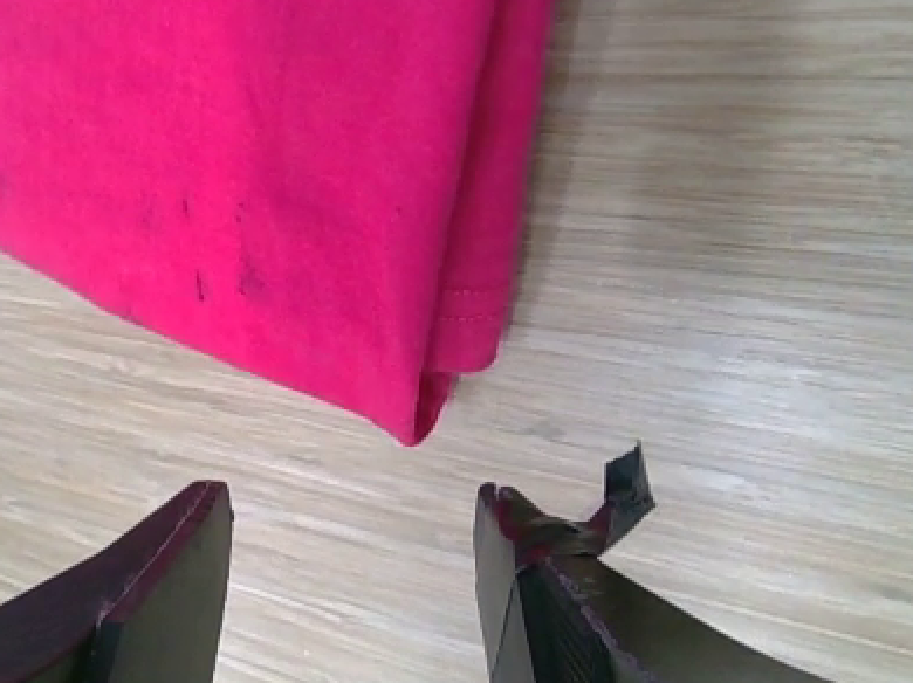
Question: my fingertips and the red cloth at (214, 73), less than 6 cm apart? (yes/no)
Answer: No.

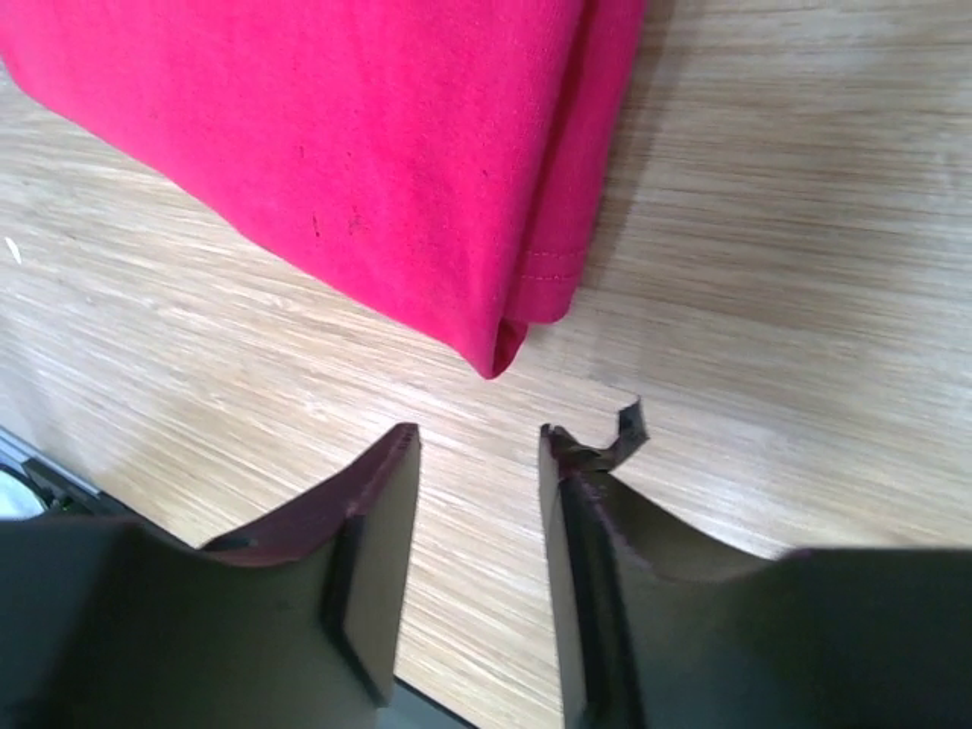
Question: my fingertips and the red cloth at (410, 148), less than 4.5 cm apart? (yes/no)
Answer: No.

